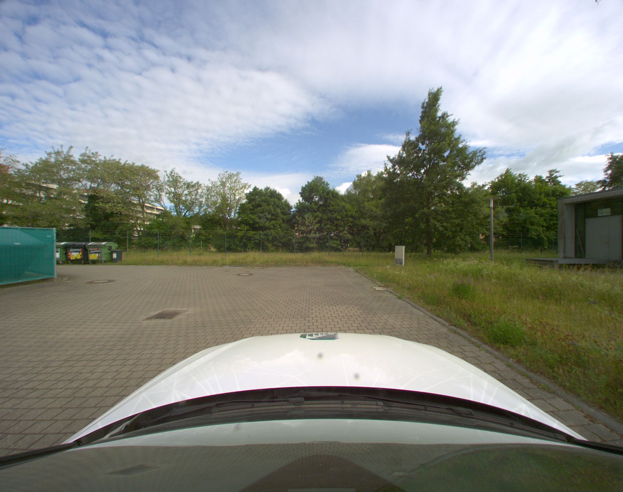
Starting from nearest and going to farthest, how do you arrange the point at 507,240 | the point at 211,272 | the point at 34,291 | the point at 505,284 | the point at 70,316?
the point at 70,316 → the point at 505,284 → the point at 34,291 → the point at 211,272 → the point at 507,240

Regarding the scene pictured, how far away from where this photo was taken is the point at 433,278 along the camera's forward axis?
6.94 meters

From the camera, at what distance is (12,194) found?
106ft

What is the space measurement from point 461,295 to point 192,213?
37308 millimetres

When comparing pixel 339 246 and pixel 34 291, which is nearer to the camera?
pixel 34 291

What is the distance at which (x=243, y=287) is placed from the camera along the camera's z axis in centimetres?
857

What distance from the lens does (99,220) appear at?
1270 inches

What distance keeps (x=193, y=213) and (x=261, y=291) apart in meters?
30.5

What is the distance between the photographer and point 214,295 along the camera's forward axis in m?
7.38

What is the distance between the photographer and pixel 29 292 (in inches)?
286

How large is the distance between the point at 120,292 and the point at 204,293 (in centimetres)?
273

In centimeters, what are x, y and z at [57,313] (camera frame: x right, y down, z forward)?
(-601, 158, 543)

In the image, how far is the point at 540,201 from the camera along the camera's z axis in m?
33.1

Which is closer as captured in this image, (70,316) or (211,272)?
(70,316)

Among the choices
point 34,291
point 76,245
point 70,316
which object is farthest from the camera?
point 76,245

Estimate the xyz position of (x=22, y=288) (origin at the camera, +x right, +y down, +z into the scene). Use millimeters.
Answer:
(-9783, 1457, 7768)

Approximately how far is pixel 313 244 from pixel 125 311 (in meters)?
26.8

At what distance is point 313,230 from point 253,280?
22.9 meters

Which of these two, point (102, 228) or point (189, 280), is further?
point (102, 228)

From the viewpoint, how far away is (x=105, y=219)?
110ft

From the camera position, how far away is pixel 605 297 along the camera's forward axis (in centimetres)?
495

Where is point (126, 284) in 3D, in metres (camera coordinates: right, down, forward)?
(-7.10, 1.49, 8.75)

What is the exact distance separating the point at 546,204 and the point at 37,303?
48.5 m
